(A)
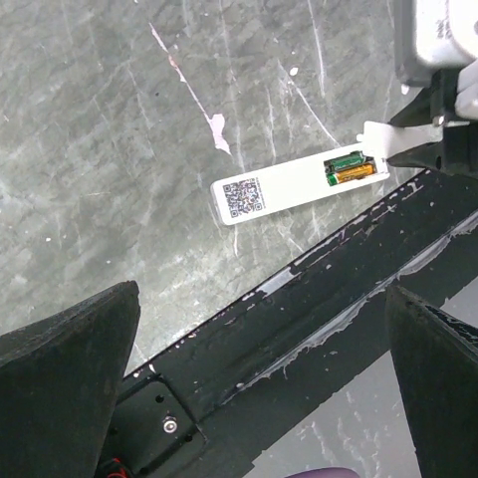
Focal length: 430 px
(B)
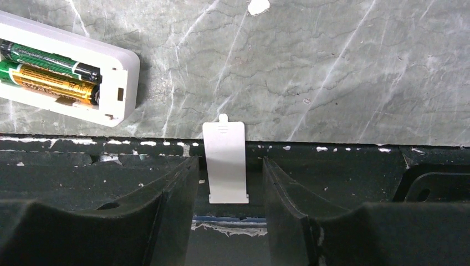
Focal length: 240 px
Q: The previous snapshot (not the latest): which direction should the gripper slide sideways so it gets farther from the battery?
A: Left
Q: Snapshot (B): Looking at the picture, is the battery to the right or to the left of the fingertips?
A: Left
